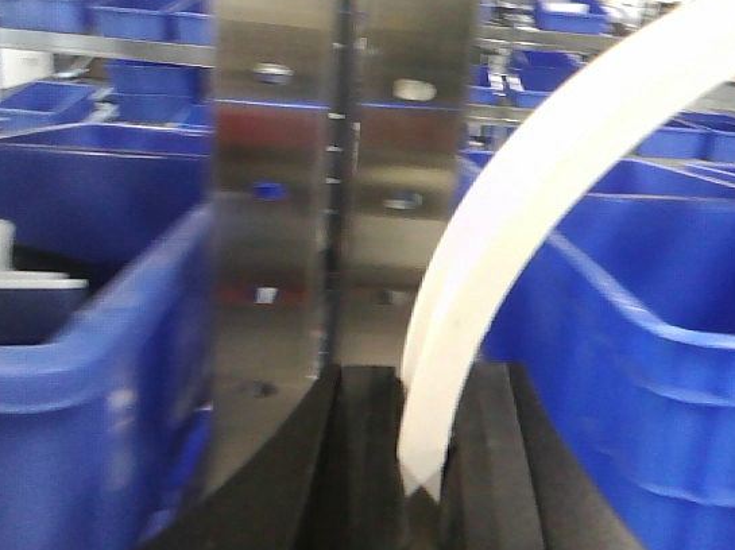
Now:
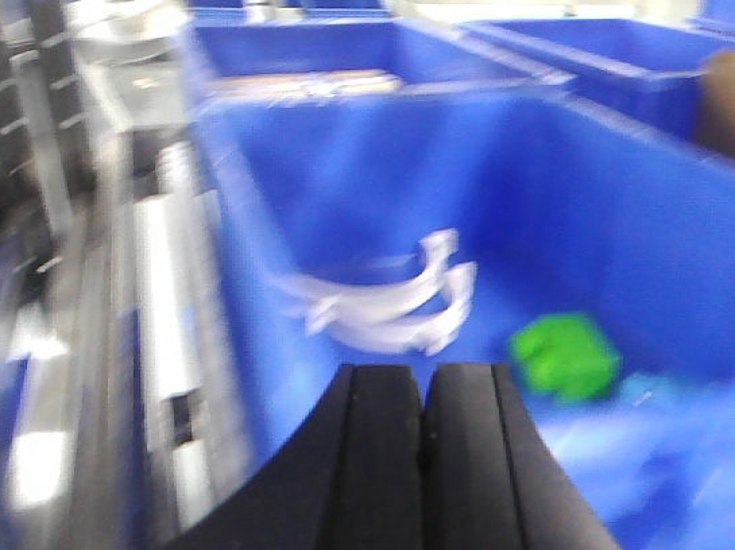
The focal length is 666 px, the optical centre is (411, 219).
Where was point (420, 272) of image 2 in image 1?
hidden
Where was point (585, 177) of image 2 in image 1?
out of view
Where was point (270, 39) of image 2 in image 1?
hidden
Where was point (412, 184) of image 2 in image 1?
[652, 271]
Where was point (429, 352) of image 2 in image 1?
hidden
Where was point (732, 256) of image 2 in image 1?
out of view
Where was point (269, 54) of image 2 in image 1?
hidden
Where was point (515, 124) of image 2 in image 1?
out of view
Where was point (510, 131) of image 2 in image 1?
out of view
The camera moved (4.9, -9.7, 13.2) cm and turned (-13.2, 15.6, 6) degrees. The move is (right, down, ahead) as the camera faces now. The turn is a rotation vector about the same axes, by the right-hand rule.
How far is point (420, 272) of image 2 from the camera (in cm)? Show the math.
In image 1: hidden, so can't triangulate
Depth by eye ≈ 58.9 cm
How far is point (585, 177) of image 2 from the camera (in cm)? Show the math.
In image 1: out of view, so can't triangulate
Depth by eye ≈ 57.3 cm
